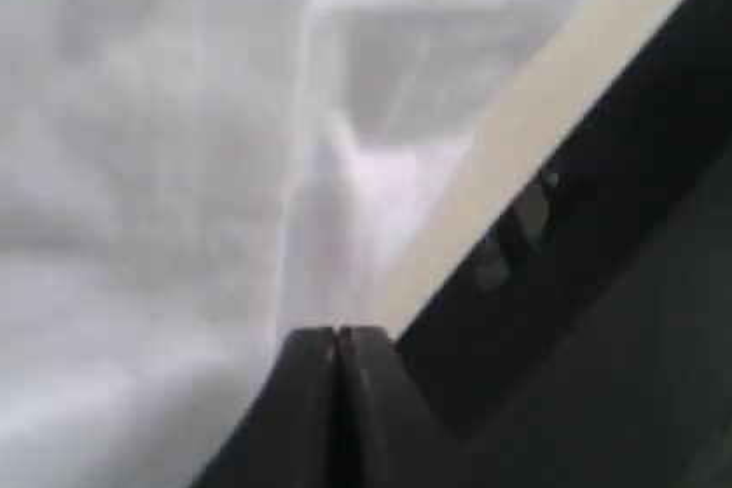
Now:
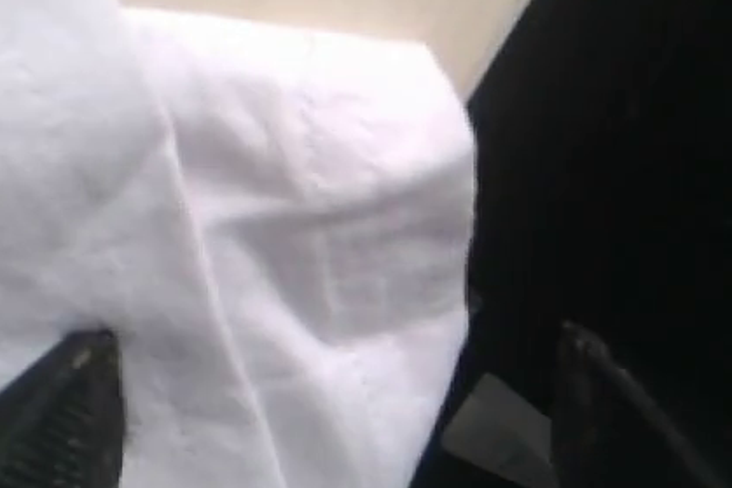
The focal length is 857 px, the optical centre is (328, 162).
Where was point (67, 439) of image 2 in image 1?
on the gripper
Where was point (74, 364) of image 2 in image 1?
on the gripper
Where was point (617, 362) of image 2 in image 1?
on the gripper
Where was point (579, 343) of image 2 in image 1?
on the gripper
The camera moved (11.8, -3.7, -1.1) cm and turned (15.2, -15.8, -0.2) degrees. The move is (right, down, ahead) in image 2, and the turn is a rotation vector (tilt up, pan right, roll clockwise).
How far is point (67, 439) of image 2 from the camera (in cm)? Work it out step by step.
In image 1: it moves with the camera, so can't triangulate
Depth by eye ≈ 9.8 cm
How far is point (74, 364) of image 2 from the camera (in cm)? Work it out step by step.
In image 1: it moves with the camera, so can't triangulate
Depth by eye ≈ 10.3 cm
